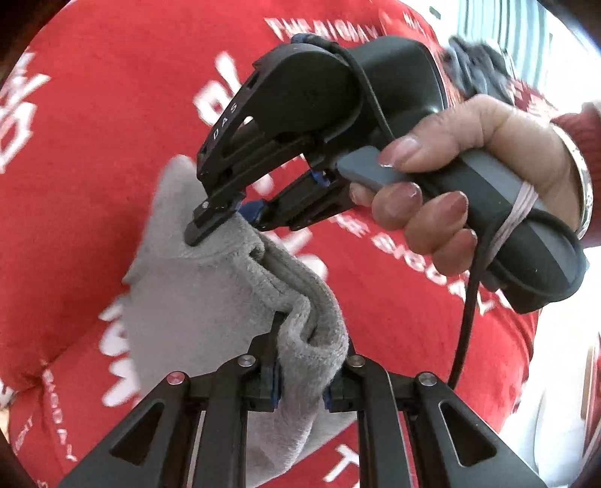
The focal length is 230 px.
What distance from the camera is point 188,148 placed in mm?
261

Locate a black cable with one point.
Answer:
[466, 319]

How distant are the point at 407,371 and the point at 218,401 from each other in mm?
219

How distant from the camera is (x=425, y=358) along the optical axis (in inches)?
8.44

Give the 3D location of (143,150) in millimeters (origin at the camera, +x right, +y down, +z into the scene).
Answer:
(-200, -132, 220)

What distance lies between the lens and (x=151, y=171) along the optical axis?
0.779 feet

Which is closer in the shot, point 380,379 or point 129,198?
point 380,379

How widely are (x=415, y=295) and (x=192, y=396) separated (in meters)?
0.28

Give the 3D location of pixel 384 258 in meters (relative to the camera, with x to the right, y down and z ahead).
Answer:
(0.115, 0.004, 0.310)

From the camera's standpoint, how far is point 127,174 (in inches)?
8.52

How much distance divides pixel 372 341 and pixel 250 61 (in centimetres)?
43.1

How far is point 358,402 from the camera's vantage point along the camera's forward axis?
0.07 m

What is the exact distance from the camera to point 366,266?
0.996 ft

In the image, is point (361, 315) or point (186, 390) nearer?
point (186, 390)

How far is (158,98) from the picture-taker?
205mm

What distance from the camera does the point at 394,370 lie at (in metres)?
0.21

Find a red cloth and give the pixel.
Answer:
[93,150]

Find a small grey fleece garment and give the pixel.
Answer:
(210, 300)

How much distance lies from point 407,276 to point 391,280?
25mm

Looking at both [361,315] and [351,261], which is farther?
[351,261]
